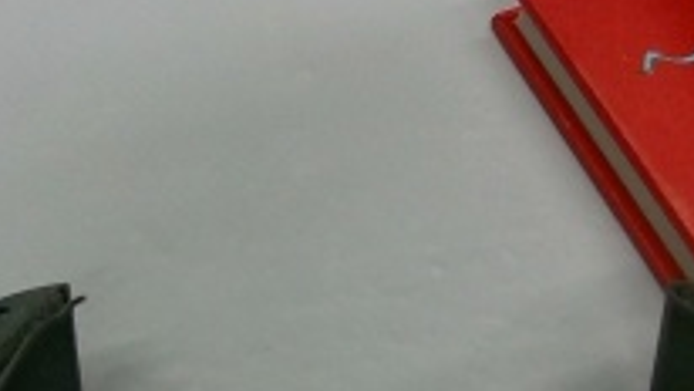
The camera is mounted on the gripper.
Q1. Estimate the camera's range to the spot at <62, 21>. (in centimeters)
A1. approx. 13.4 cm

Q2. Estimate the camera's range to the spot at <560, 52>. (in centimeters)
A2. approx. 12.1 cm

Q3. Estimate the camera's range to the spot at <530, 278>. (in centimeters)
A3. approx. 11.3 cm

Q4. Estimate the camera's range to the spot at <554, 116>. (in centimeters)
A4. approx. 12.7 cm

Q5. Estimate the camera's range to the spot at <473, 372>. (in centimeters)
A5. approx. 10.5 cm

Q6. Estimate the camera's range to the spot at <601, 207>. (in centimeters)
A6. approx. 12.0 cm

